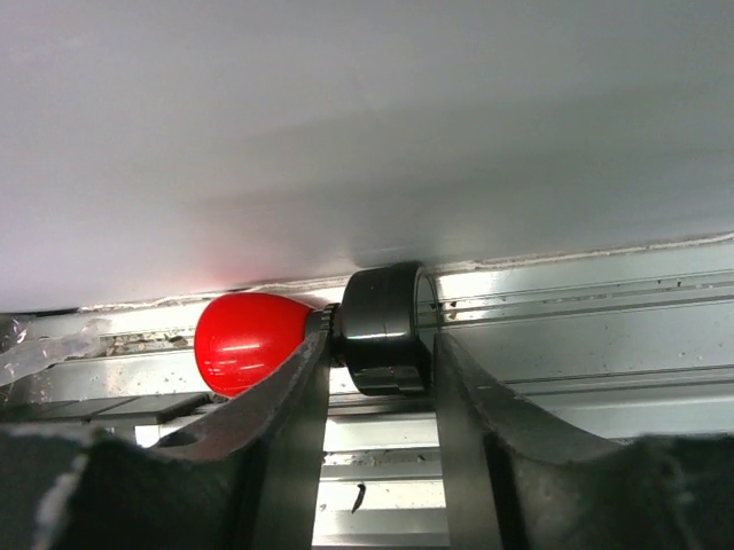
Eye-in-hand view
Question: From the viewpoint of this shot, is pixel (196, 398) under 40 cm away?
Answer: yes

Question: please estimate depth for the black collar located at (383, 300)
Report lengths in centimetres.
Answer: about 13.8 cm

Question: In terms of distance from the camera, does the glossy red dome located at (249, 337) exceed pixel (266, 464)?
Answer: yes

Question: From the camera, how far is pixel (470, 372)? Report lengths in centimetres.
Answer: about 10.4 cm

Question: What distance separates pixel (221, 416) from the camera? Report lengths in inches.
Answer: about 3.3 in

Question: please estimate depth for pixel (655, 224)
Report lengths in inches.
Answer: about 5.1 in

